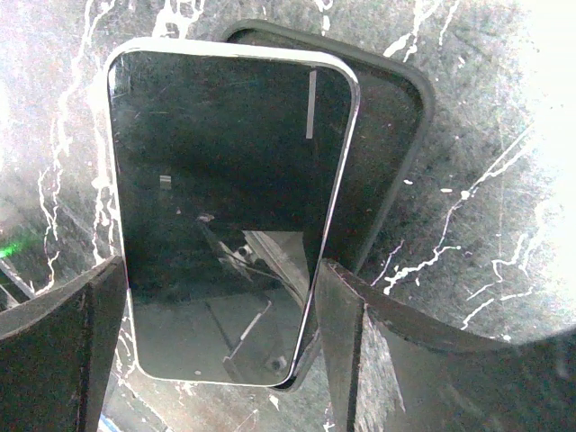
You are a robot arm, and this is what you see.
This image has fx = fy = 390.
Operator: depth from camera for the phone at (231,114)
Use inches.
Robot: approx. 4.2 inches
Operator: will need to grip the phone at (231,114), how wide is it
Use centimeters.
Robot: approx. 6.9 centimeters
